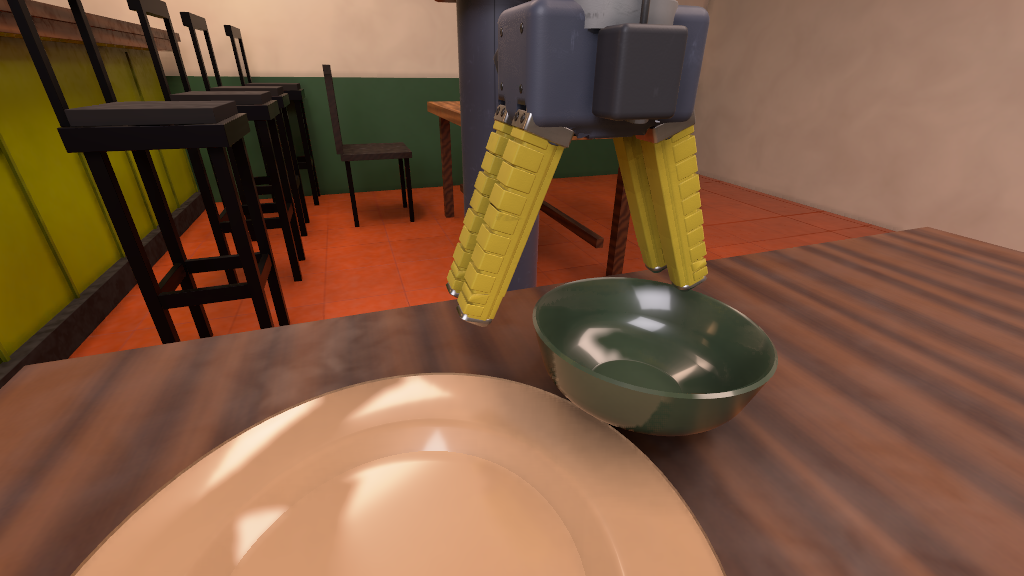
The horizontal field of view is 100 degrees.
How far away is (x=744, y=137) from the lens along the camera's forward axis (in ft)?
13.197

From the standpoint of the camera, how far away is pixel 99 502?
0.724 feet

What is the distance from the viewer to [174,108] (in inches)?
45.22

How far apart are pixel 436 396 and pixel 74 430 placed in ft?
0.721

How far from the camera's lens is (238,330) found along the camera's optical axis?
1.769 m

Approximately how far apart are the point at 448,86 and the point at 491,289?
3.860m

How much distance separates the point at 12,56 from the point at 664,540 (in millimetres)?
2574

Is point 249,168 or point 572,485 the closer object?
point 572,485

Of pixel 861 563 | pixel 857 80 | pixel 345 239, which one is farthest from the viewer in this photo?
pixel 857 80

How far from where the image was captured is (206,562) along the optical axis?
0.600 ft

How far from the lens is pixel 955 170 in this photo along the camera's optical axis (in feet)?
8.701

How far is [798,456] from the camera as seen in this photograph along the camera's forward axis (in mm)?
253

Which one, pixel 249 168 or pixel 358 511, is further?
pixel 249 168

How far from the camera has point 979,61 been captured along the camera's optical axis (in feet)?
8.154

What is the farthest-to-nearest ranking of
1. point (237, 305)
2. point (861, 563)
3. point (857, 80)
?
point (857, 80)
point (237, 305)
point (861, 563)

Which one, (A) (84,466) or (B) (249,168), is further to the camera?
(B) (249,168)

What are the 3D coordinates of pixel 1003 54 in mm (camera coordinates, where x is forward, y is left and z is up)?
(2392, -2709, 1287)

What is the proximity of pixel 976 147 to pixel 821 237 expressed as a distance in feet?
2.953

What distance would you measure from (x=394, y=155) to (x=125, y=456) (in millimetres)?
2786

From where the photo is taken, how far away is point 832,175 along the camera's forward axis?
10.940 ft

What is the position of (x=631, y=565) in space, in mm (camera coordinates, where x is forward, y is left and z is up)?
(181, -50, -115)

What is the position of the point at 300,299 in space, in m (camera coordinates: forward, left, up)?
(2.013, 0.981, -0.053)

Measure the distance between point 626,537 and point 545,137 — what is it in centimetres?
18.3
